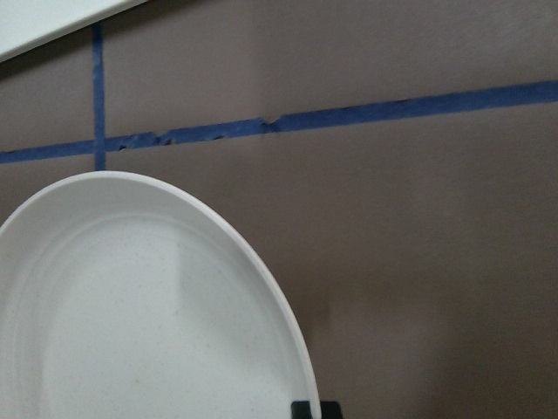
Question: For this image, determine the depth of the surface at x=461, y=264. Answer in centimeters. No need to be exact. Tell me briefly.
Answer: Roughly 20 centimetres from the viewpoint.

Question: So how far away from us is the surface at x=502, y=386 in this picture? Answer in centimeters. No need to be exact. Tell me briefly.
Answer: I'd say 19 centimetres.

Question: camera to the surface at x=500, y=153 distance pls
Answer in centimeters. No need to be exact. Tell me briefly.
Answer: 19 centimetres or so.

Question: depth of the surface at x=358, y=406
Answer in centimeters. No need to be exact. Tell me briefly.
Answer: 21 centimetres, roughly.

